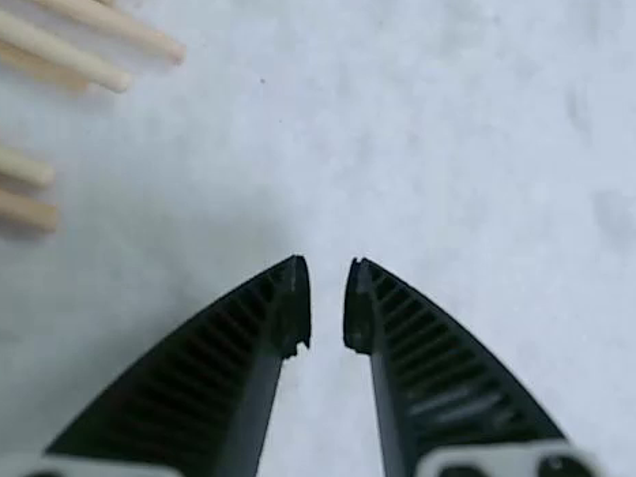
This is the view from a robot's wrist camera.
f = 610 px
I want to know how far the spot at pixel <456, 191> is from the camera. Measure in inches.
7.1
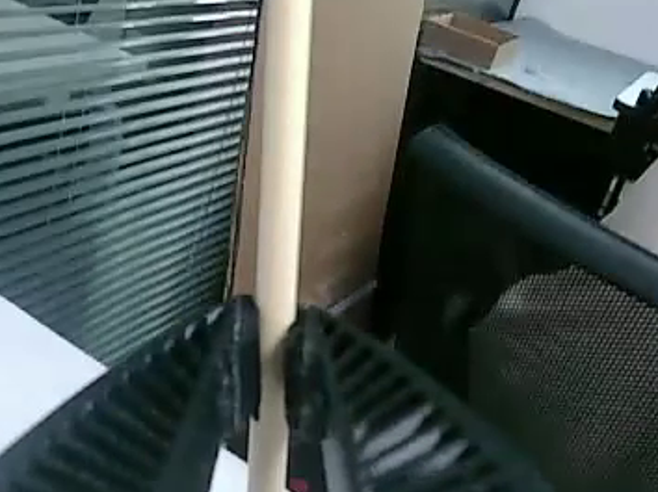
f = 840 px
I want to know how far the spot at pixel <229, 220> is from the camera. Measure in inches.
51.7
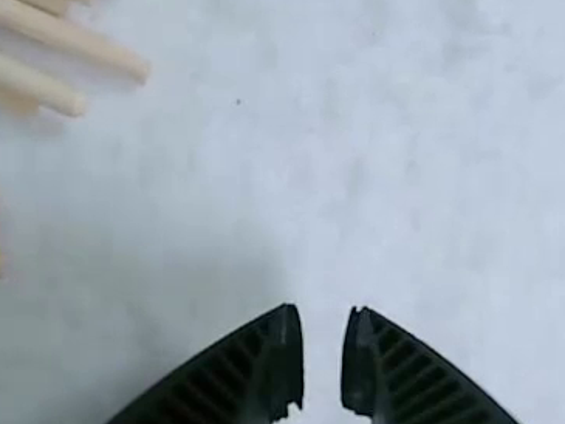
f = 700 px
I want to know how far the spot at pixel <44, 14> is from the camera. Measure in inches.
5.7
